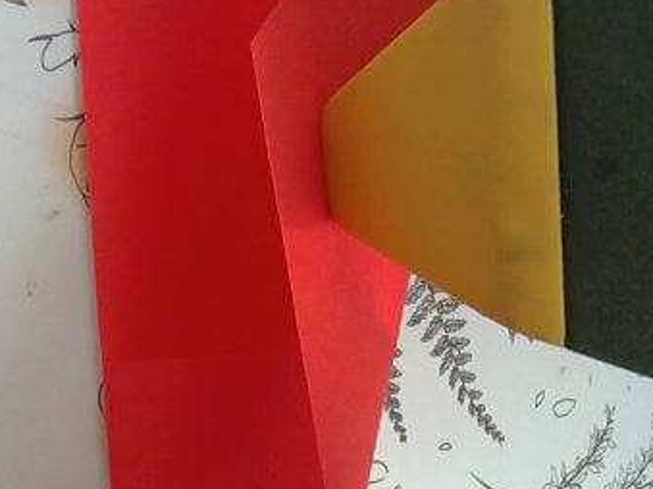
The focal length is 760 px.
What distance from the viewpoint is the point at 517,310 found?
70 mm

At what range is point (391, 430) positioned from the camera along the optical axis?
0.453ft

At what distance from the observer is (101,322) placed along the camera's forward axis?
4.19 inches

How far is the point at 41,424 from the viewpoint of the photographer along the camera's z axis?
10.0cm

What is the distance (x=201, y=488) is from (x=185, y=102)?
5.8cm

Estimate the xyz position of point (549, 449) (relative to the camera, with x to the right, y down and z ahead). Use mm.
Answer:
(50, 46, 166)

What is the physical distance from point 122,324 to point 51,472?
23mm

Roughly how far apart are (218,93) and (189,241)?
0.94 inches

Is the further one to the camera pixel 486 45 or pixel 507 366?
pixel 507 366

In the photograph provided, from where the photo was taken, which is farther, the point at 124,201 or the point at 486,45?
the point at 124,201

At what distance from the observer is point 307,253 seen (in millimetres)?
100

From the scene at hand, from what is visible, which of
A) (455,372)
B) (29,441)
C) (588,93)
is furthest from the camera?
(455,372)

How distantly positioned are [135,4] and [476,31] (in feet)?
0.212

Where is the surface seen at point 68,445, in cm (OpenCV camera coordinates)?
(-3.6, 2.8, 10.2)

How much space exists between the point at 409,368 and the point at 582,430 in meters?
0.057

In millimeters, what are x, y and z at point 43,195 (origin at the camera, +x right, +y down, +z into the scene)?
(-39, -7, 105)

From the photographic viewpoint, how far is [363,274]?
11.1cm

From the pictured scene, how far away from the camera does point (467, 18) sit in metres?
0.068

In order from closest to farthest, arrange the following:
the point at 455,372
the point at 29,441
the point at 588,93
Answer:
the point at 588,93 < the point at 29,441 < the point at 455,372

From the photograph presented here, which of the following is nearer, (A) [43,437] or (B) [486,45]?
(B) [486,45]

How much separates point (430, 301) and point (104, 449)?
70 millimetres

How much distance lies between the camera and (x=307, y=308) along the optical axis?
10.2 cm

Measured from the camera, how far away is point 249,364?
0.116m
